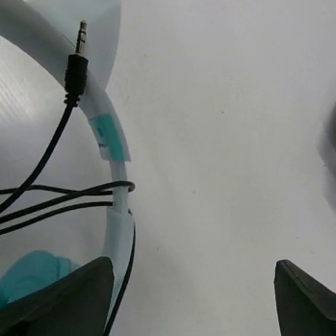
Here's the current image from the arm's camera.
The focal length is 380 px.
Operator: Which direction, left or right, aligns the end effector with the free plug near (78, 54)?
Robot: left
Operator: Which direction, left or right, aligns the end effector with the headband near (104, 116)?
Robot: left
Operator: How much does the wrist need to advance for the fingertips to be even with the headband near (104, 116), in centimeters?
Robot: 6.2 centimeters ahead.
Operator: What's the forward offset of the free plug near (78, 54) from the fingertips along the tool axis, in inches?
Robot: Around 2.8 inches forward.
